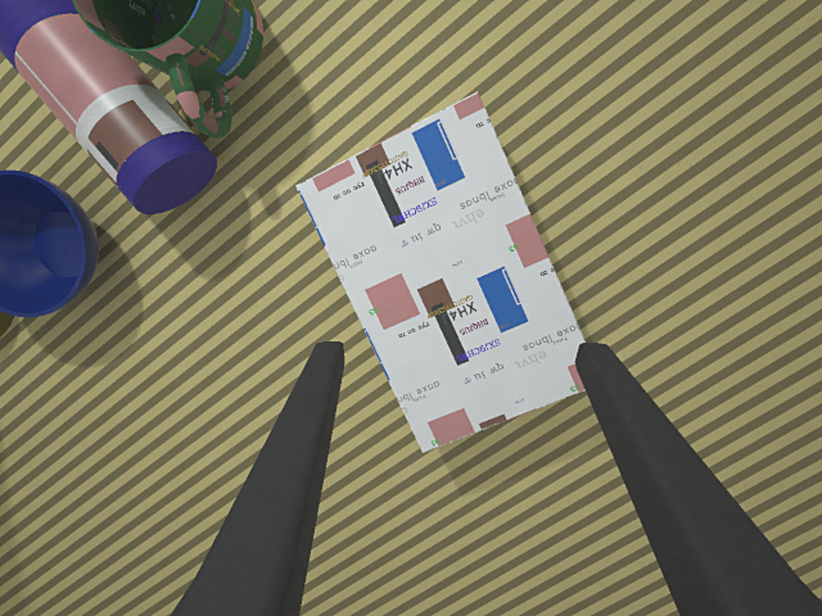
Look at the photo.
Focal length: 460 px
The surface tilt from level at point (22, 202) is 51°.
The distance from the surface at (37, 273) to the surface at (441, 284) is 28.6 cm.
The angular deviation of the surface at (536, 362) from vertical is 90°.
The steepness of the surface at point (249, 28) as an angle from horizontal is 88°.
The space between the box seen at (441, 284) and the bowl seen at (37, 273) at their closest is 13.9 cm.
